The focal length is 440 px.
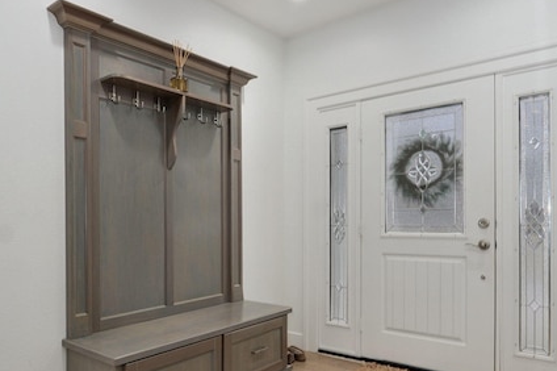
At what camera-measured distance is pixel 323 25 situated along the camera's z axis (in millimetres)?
3942

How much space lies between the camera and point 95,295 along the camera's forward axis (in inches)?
93.0

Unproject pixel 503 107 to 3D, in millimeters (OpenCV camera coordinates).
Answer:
(1470, -504, 3164)

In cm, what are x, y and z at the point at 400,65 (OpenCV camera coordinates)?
(90, -90, 356)

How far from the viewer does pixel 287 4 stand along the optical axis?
356 centimetres

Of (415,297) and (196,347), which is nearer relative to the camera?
(196,347)

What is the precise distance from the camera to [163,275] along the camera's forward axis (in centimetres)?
281

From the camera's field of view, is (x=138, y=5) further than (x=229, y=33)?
No

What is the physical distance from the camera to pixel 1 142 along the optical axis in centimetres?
205

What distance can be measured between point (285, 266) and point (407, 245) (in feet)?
3.61

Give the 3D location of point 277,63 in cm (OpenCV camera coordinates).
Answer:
(-2, -108, 409)

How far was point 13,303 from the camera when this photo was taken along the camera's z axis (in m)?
2.03

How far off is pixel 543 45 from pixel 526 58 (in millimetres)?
108

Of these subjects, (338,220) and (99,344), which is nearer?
(99,344)

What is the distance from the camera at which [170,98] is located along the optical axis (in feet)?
9.47

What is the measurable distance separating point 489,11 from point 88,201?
288 centimetres

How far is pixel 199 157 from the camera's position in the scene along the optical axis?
3.18 metres

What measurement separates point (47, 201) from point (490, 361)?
298cm

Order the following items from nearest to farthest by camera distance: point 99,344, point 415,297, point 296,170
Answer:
point 99,344 → point 415,297 → point 296,170

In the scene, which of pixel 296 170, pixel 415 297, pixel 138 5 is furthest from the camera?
pixel 296 170

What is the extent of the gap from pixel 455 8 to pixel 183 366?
9.86 ft

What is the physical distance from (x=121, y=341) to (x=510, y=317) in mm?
2485

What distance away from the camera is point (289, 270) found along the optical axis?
3.99 m
